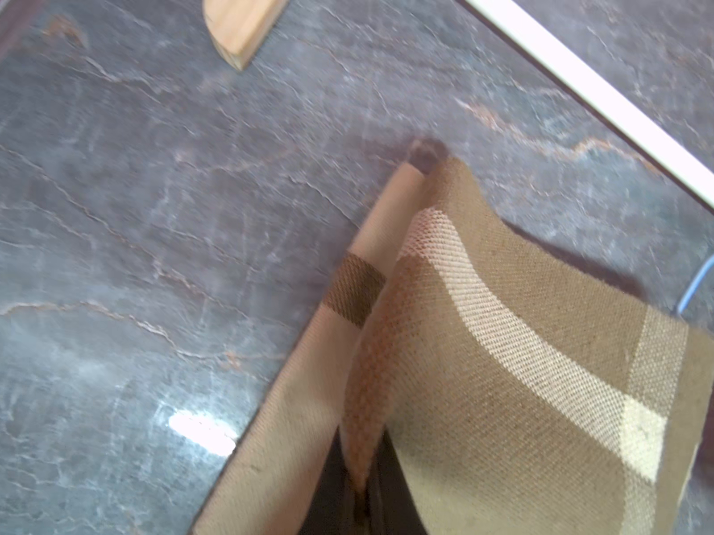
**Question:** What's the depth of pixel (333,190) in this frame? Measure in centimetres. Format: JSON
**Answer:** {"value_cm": 17.7}

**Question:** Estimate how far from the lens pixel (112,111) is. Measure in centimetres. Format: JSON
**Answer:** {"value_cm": 16.0}

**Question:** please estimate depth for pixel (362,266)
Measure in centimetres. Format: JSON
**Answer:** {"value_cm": 16.8}

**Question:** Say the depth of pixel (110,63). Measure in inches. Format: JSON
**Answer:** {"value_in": 6.3}

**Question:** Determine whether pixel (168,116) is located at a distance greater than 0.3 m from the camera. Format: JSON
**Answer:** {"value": false}

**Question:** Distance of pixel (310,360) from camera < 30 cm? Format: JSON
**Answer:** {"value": true}

